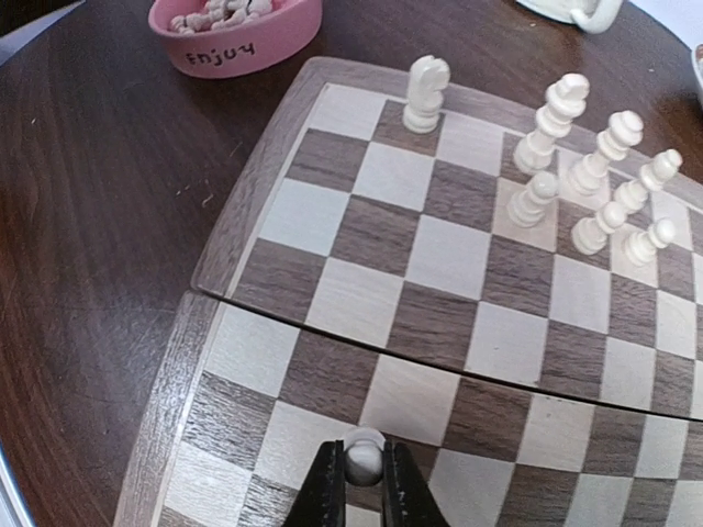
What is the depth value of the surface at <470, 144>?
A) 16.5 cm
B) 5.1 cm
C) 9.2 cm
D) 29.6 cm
A) 16.5 cm
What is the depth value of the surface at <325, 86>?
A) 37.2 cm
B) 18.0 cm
B) 18.0 cm
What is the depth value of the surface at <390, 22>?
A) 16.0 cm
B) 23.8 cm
B) 23.8 cm
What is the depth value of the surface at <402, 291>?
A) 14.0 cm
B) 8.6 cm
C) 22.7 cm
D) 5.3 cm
A) 14.0 cm
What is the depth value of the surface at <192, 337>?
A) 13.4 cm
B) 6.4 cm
A) 13.4 cm
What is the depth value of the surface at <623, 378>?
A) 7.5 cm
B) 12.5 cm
B) 12.5 cm
